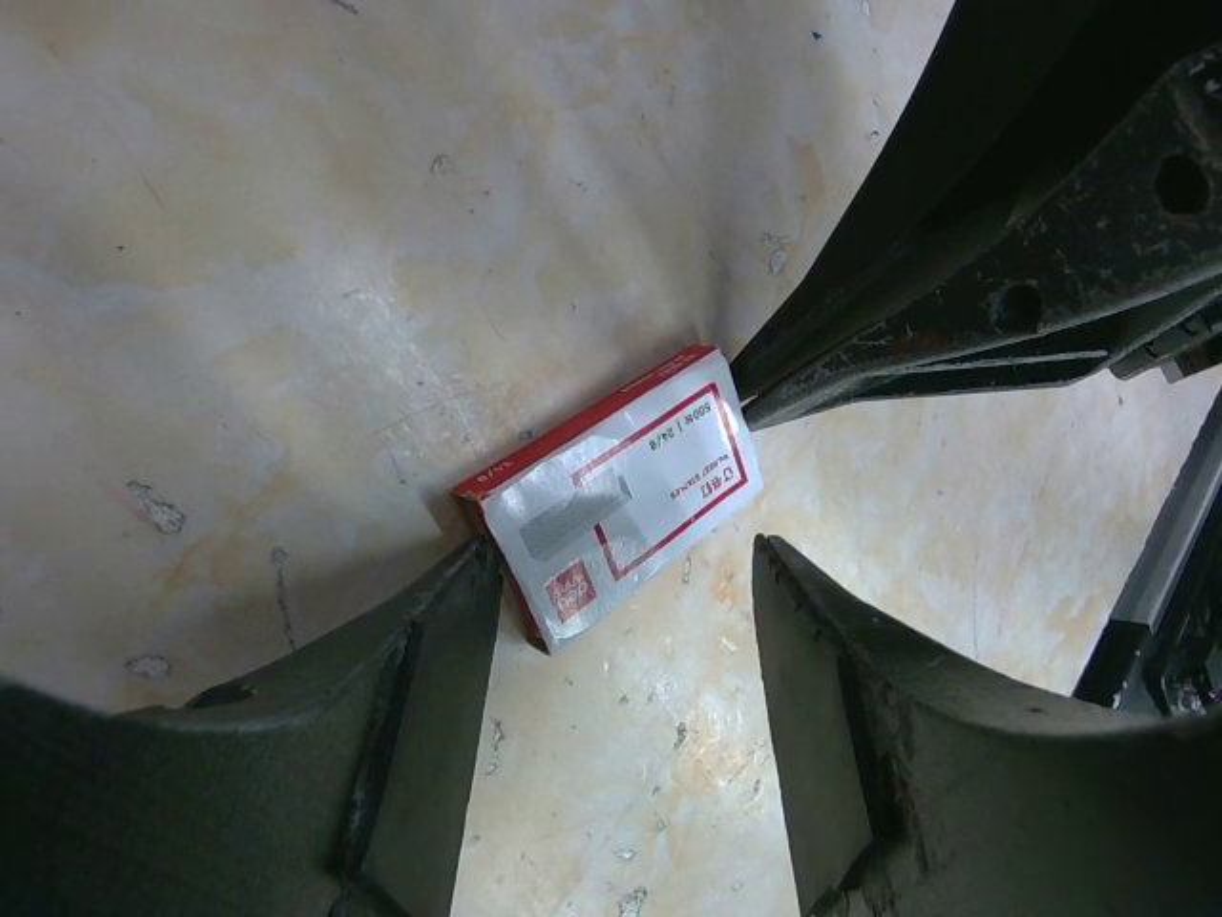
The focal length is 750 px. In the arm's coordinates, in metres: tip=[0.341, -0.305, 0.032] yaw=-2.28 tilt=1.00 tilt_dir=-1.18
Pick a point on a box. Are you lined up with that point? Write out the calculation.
Box: at (613, 495)
Where the gripper would land if lowered straight down: (603, 550)
Error right in the picture: about 0.002 m
Error up in the picture: about 0.011 m
Picture right, in the arm's axes = (cos(yaw), sin(yaw)) = (cos(-2.28), sin(-2.28)) = (-0.651, -0.759)
Picture up, in the arm's axes = (-sin(yaw), cos(yaw)) = (0.759, -0.651)
Move = error right * picture right + error up * picture up = 0.002 * (-0.651, -0.759) + 0.011 * (0.759, -0.651) = (0.007, -0.009) m
New position = tip + move = (0.341, -0.305) + (0.007, -0.009) = (0.348, -0.314) m
Length of the move = sqrt(0.007^2 + (-0.009)^2) = 0.011 m
Lined up (within 0.02 m)? 0.011 < 0.02, so yes
